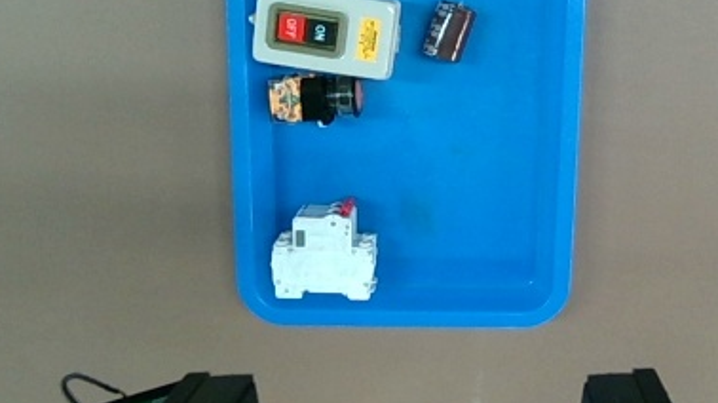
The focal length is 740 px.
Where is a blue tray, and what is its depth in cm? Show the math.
Location: (458, 158)
Opposite edges: (230, 107), (578, 114)
Size in pixels = sqrt((578 - 230)**2 + (114 - 107)**2) = 348 px
Actual size ~ 26.2 cm
Depth = focal length * actual size / size in pixels = 740 * 26.2 / 348 = 55.7 cm
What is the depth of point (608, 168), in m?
0.60
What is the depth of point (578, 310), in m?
0.62
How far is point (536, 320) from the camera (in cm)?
59.1
